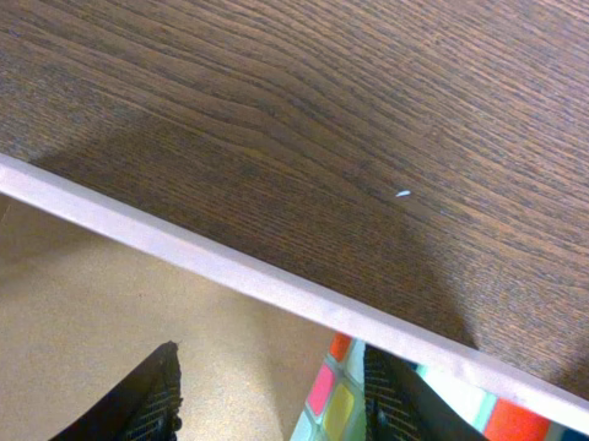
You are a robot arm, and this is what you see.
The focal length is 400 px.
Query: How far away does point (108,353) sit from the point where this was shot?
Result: 13.5 centimetres.
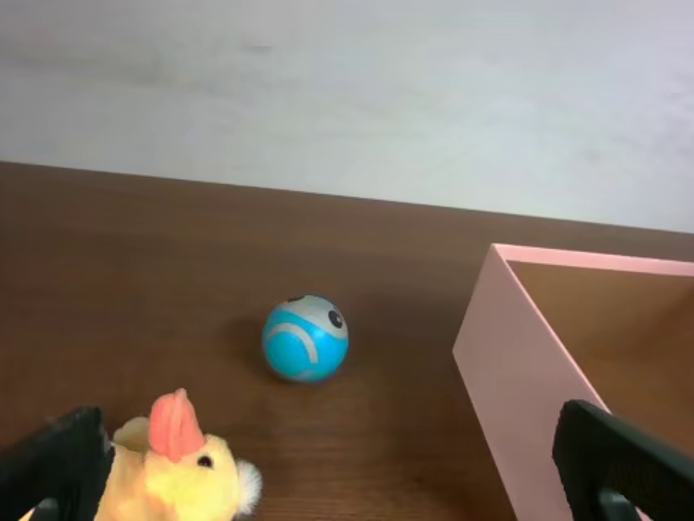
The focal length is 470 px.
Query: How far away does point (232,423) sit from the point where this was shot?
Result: 28.9 centimetres.
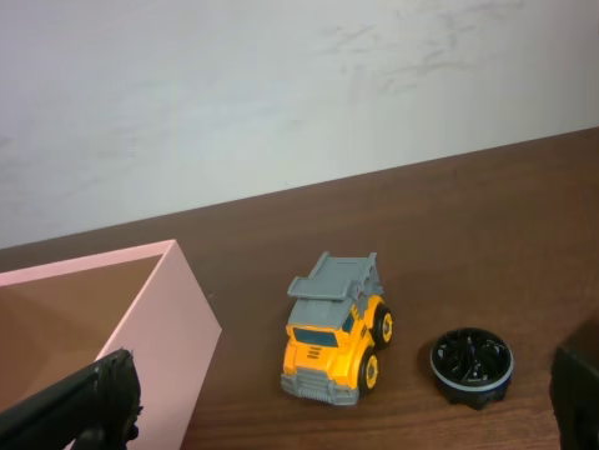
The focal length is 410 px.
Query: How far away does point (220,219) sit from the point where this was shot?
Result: 61.2 centimetres.
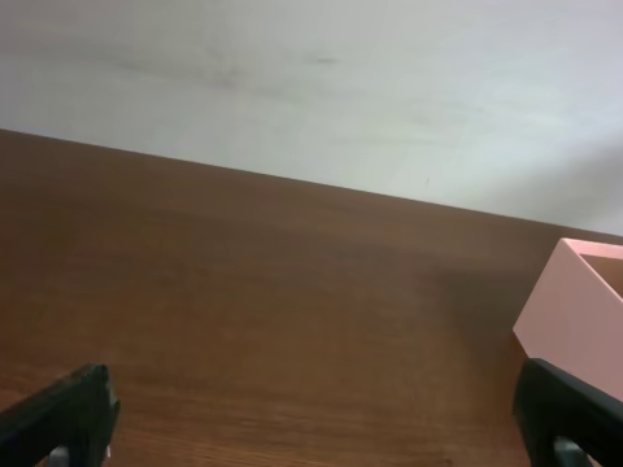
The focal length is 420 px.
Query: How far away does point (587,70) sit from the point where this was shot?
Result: 52.4 centimetres.
